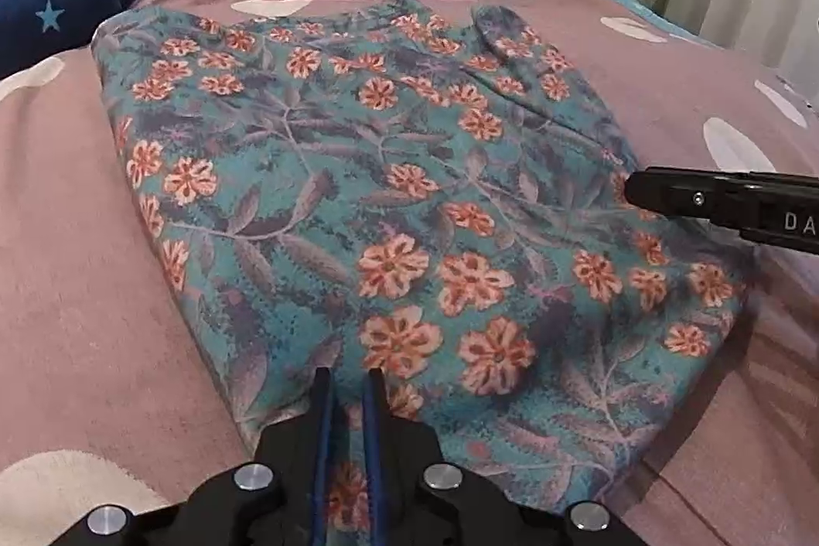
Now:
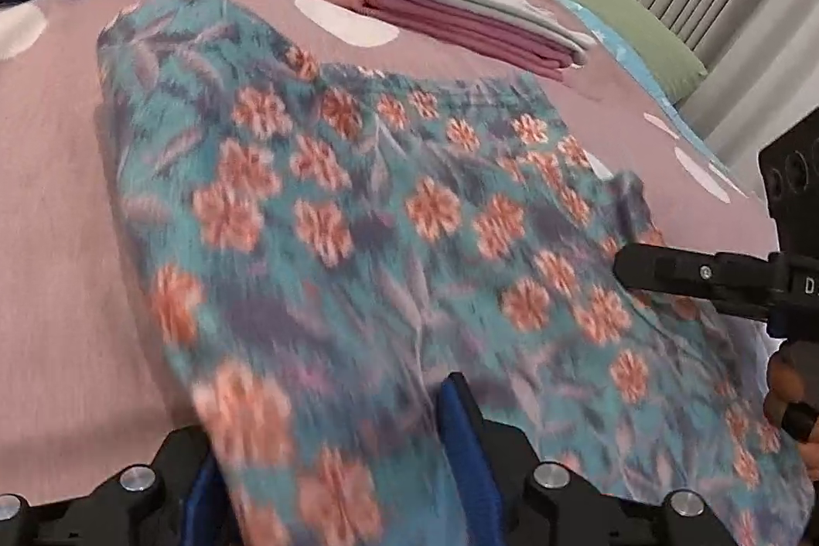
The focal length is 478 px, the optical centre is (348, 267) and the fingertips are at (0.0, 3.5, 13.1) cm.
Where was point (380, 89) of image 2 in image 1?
[271, 25]
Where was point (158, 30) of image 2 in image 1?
[117, 28]
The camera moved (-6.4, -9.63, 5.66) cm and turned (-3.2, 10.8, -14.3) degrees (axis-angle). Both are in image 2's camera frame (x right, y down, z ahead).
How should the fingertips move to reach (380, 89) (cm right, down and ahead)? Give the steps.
In image 1: (271, 25)
Lens distortion: noticeable, but triangulation still works here
Corrected for the turn = (271, 25) rotated by (3.2, -10.8, 14.3) degrees = (243, -44)
Parallax in x = 243 - 380 = -137 px
Pixels from centre = 243 - 348 = -105 px
Depth = (focal length × move right - pixels from centre × move ahead) / parallax = (478 × (-6.4) - (-105) × 5.66) / (-137) = (-3059.2 - (-594.3)) / (-137) = -2464.9 / (-137) = 18.0 cm
Right of the camera ≈ 1.3 cm
Down from the camera ≈ -7.1 cm
Offset = (right, down, depth) - fingertips = (1.3, -7.1, 18.0) - (0.0, 3.5, 13.1) = (1.3, -10.6, 4.9) cm
Between the fingers? no
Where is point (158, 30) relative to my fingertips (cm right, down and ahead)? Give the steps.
In image 1: (117, 28)
Lens distortion: too large to triangulate
Depth by eye ≈ 12.2 cm
Right of the camera ≈ -5.7 cm
Down from the camera ≈ -7.1 cm
Offset = (right, down, depth) - fingertips = (-5.7, -7.1, 12.2) - (0.0, 3.5, 13.1) = (-5.7, -10.6, -0.9) cm
Between the fingers? no
